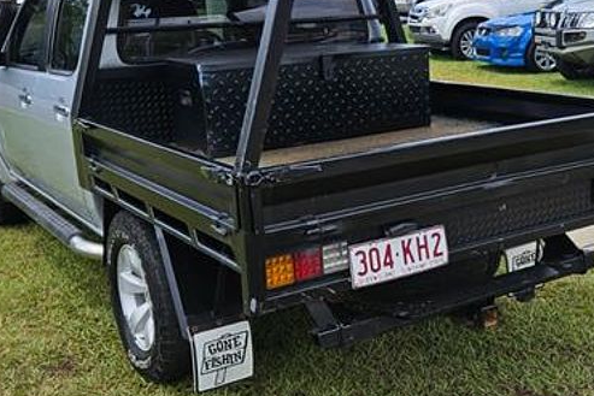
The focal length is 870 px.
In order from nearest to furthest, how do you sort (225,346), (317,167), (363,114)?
(317,167) → (225,346) → (363,114)

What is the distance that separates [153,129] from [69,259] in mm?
1552

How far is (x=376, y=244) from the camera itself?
2863 mm

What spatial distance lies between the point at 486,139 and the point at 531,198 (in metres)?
0.35

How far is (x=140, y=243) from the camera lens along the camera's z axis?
3.61 m

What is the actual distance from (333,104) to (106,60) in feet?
3.79

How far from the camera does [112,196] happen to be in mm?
3799

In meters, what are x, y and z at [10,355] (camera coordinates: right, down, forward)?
(-1.31, 0.73, 4.28)

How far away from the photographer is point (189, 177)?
9.80 ft

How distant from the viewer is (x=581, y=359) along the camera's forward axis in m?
3.69

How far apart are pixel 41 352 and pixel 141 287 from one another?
0.81 metres

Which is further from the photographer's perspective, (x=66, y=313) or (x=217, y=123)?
(x=66, y=313)

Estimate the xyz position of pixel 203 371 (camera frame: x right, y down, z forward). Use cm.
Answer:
(-33, 63, 325)

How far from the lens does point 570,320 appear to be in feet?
13.4

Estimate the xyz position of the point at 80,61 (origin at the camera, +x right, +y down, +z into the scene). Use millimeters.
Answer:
(-957, -613, 4049)

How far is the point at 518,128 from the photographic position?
306cm

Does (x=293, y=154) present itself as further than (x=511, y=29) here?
No

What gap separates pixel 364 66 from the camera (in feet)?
12.6

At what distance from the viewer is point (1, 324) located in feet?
15.3

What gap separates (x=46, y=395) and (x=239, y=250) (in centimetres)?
159

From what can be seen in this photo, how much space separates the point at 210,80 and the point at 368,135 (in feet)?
2.62

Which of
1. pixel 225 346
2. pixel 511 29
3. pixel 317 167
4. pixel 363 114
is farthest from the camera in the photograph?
pixel 511 29
